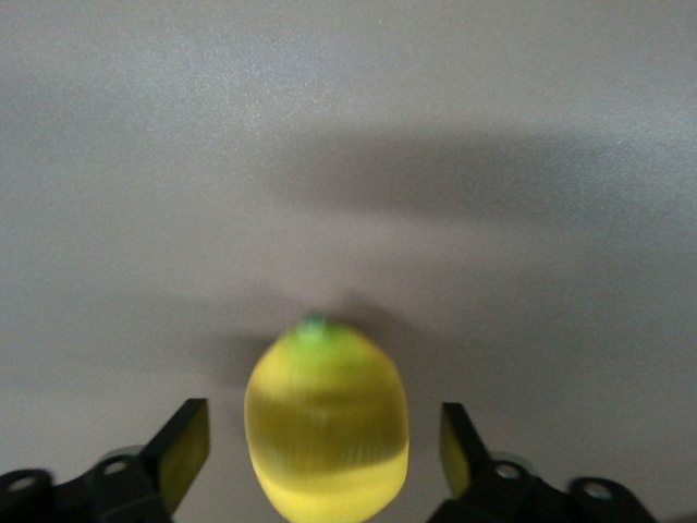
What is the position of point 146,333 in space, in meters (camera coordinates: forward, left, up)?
(0.192, 0.094, -0.031)

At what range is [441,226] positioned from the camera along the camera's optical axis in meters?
0.173

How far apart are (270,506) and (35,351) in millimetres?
138

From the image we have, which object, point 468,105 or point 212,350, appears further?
point 212,350

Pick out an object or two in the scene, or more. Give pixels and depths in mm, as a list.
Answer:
- lemon (327, 418): 132 mm

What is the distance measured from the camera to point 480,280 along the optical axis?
0.179 meters

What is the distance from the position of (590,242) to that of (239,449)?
18.8 centimetres

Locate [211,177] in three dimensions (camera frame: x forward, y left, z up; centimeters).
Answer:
(17.1, 5.7, 3.6)

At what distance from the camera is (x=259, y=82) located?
0.524ft

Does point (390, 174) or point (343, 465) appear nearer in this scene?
point (343, 465)

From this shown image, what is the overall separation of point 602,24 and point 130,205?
0.194 m

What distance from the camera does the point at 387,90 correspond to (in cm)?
15.9

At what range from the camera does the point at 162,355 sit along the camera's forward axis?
0.641 ft

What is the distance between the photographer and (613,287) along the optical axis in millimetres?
178

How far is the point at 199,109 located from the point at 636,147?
0.170 metres

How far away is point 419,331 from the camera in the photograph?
0.187 metres

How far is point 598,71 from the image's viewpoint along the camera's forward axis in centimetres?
15.4

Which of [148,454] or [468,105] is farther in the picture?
[468,105]
